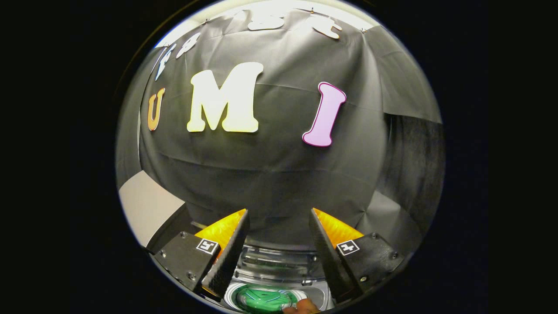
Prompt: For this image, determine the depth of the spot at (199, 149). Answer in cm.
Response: 52.4 cm.

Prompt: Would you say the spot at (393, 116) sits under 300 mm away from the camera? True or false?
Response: False.

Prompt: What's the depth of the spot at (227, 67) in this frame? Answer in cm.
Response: 40.4 cm.

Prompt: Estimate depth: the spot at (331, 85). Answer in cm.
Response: 42.4 cm.

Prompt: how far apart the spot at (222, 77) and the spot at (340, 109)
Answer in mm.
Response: 478 mm.

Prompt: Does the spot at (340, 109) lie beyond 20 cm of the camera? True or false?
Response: True.

